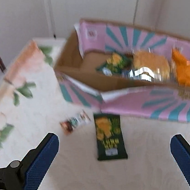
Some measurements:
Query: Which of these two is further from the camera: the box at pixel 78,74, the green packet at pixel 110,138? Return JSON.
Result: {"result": "green packet"}
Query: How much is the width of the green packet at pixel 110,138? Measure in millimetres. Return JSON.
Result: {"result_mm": 47}
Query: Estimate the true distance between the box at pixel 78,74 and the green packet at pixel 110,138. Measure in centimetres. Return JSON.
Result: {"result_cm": 12.4}
